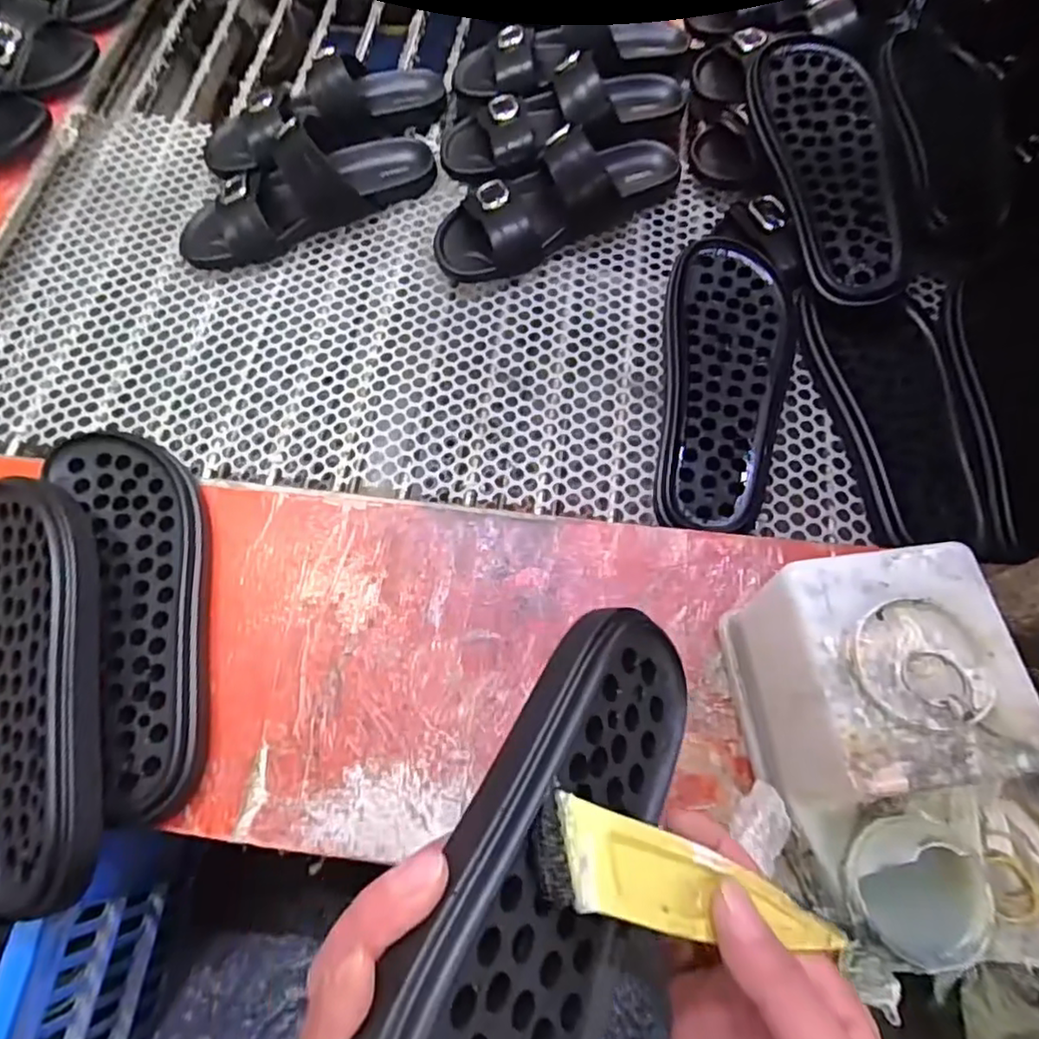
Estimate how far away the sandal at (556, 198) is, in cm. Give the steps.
Edges: (438, 263), (664, 143)
True size ≈ 23.7 cm
Size in pixels = √((664 - 438)² + (263 - 143)²) = 256 px
Focal length ≈ 640 px
Distance = focal length × true size / size in pixels = 640 × 23.7 / 256 = 59.2 cm
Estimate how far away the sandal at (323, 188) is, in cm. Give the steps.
Edges: (178, 248), (425, 141)
True size ≈ 25.8 cm
Size in pixels = √((425 - 178)² + (248 - 141)²) = 269 px
Distance = focal length × true size / size in pixels = 640 × 25.8 / 269 = 61.4 cm
